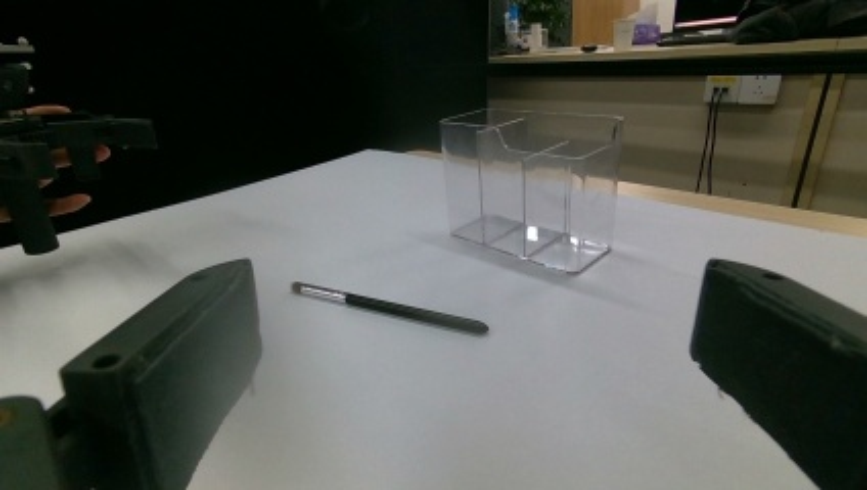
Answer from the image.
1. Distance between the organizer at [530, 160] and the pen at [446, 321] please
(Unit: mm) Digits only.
121
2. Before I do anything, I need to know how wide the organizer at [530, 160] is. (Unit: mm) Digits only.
131
